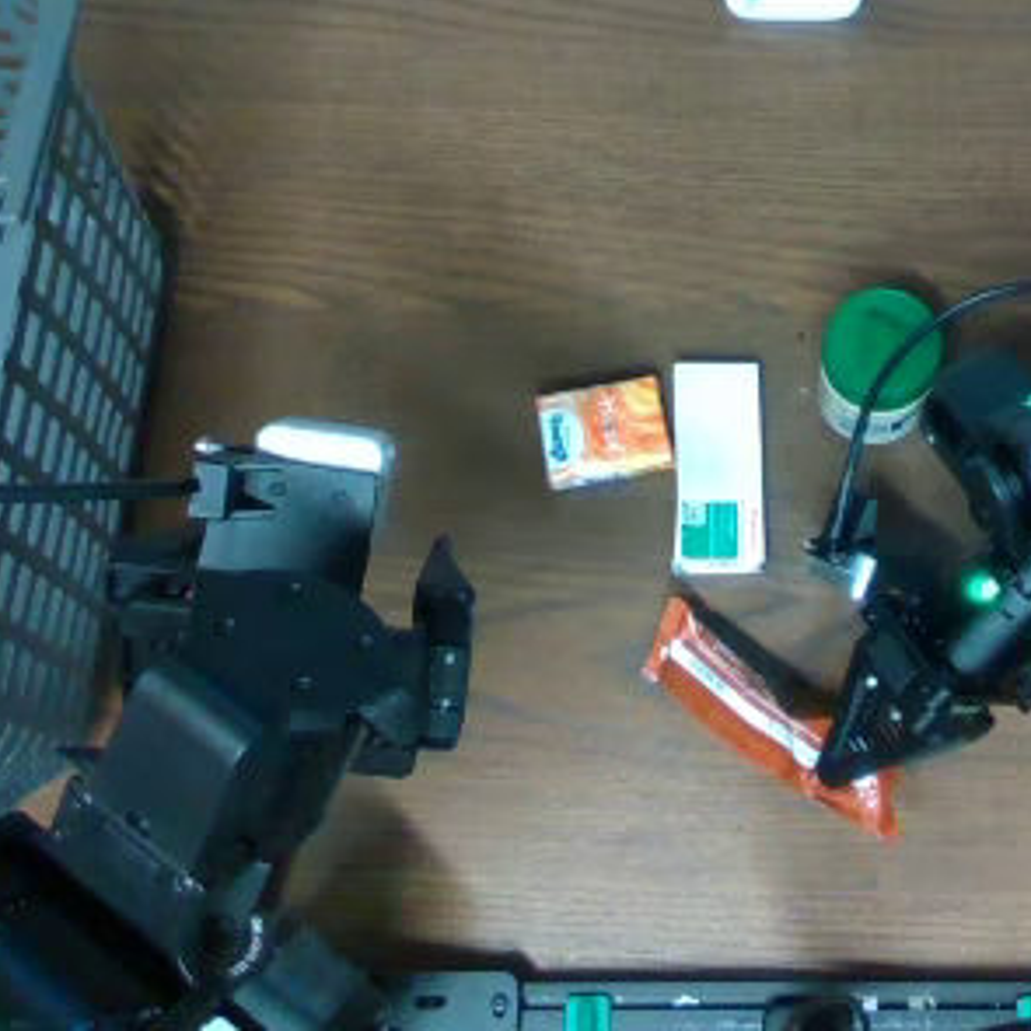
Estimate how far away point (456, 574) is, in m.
0.591
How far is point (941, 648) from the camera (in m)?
0.757
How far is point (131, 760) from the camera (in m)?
0.421
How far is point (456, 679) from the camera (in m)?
0.580
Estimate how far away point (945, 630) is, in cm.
75.7
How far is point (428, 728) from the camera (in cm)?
59.2
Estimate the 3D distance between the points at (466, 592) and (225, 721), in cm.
16.7
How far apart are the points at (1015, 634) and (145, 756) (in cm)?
43.6
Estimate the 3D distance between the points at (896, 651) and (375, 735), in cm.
29.3
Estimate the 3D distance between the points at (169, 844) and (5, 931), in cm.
4.5
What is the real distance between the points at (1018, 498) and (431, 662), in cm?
25.7
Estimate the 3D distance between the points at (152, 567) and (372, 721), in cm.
9.4
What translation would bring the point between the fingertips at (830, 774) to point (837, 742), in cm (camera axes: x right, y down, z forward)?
0.3, -1.7, -0.6
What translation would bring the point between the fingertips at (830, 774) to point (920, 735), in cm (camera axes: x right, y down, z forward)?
4.0, -3.0, -5.0
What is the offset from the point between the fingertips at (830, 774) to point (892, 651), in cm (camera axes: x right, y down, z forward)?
2.9, -6.8, -3.4
